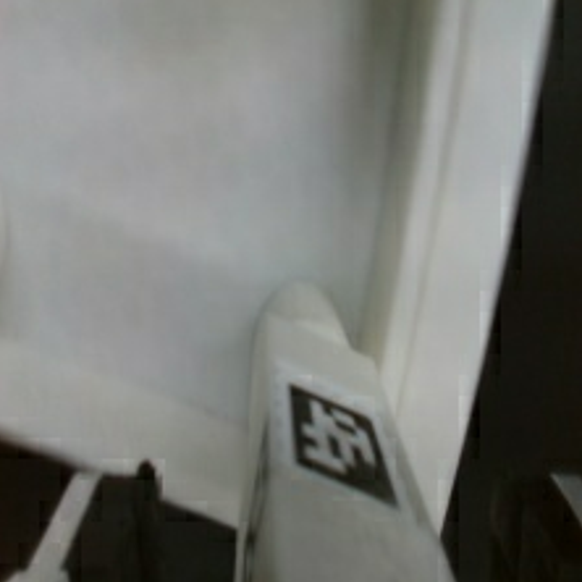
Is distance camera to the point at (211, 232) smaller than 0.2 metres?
yes
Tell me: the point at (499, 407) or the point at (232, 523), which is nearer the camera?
Closer: the point at (232, 523)
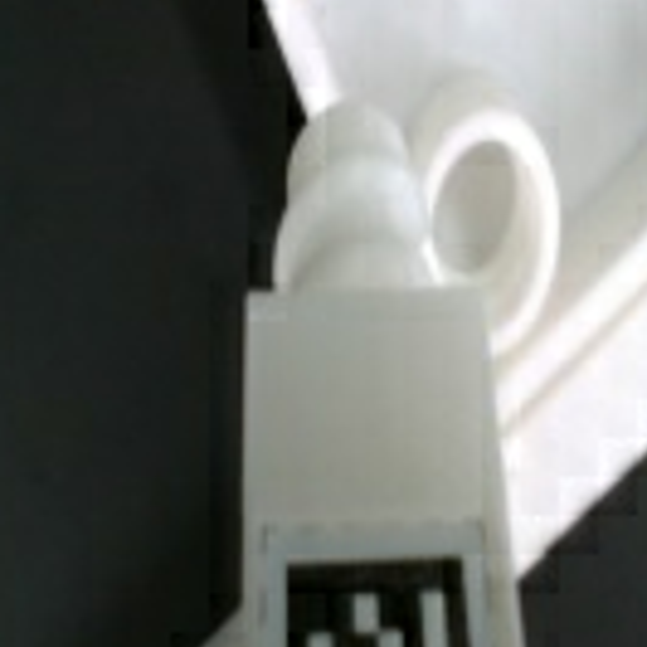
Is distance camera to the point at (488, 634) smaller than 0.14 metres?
yes
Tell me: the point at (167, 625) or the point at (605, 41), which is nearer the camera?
Closer: the point at (605, 41)
